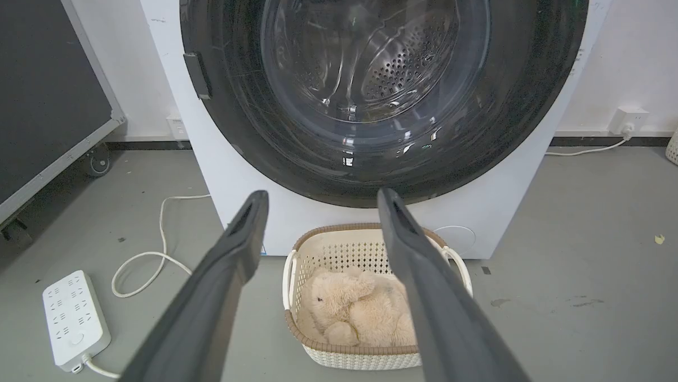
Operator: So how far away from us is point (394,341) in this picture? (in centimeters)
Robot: 46.2
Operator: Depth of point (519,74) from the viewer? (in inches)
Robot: 13.7
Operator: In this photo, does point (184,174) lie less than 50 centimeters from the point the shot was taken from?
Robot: No
